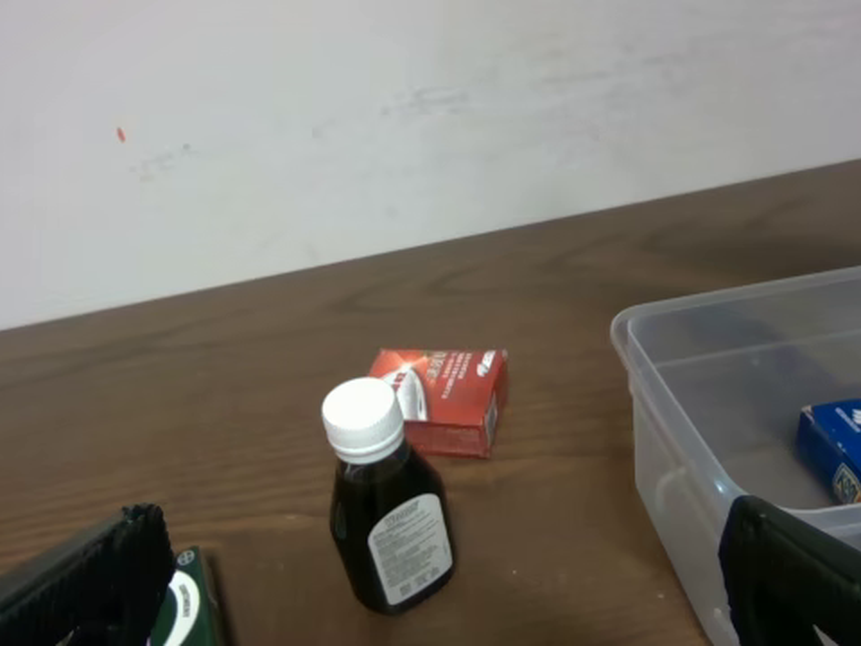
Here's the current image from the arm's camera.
gripper opening for the white cap ... 2.9 cm
nearer item, the white cap vs the red box ... the white cap
straight-line distance the red box seen at x=449, y=383 to the white cap seen at x=361, y=406 ... 13.4 cm
